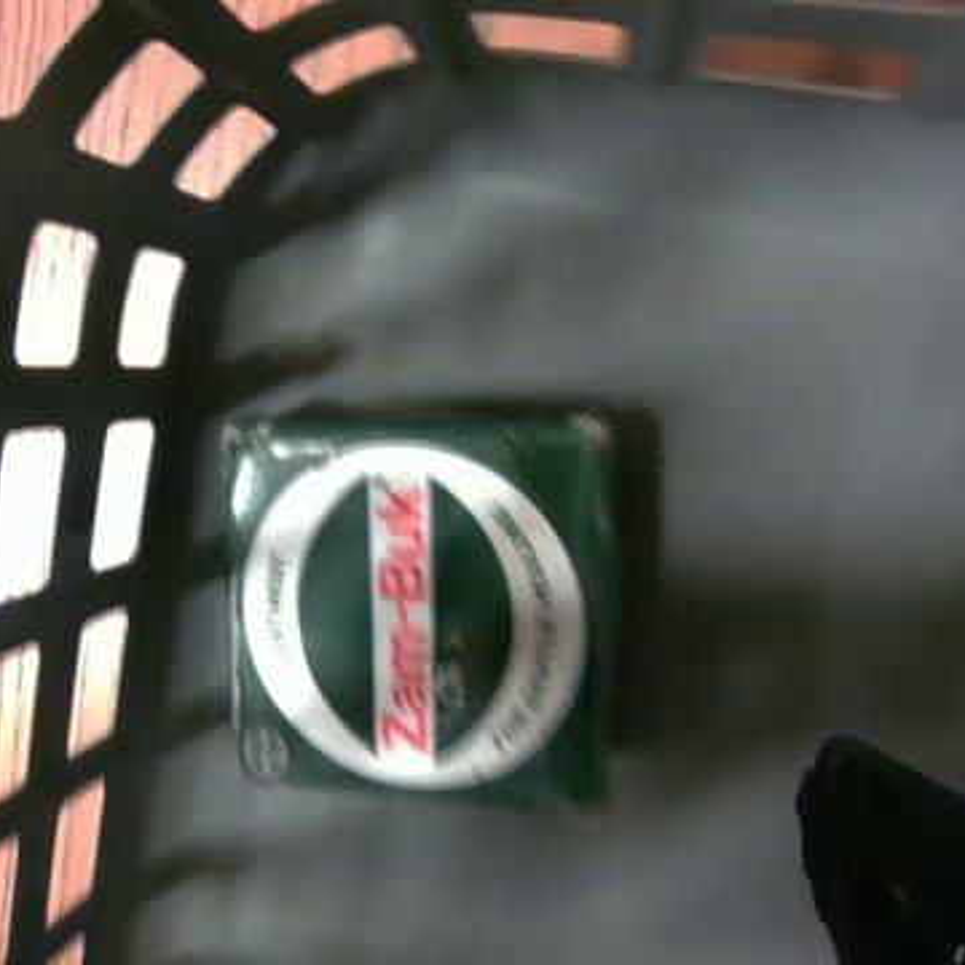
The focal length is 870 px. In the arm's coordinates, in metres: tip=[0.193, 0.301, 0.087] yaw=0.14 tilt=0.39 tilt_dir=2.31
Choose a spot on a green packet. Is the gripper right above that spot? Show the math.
Green packet: at (427, 572)
Spot straight below the gripper: (429, 658)
Offset right in the picture ≈ -0.001 m
Offset up in the picture ≈ 0.014 m
Picture right, in the arm's axes = (cos(yaw), sin(yaw)) = (cos(0.14), sin(0.14)) = (0.990, 0.140)
Picture up, in the arm's axes = (-sin(yaw), cos(yaw)) = (-0.140, 0.990)
Move = offset right * picture right + offset up * picture up = -0.001 * (0.990, 0.140) + 0.014 * (-0.140, 0.990) = (-0.003, 0.014) m
Goal = tip + move = (0.193, 0.301) + (-0.003, 0.014) = (0.190, 0.315) m
Length of the move = sqrt((-0.003)^2 + 0.014^2) = 0.014 m
Lined up (within 0.02 m)? 0.014 < 0.02, so yes
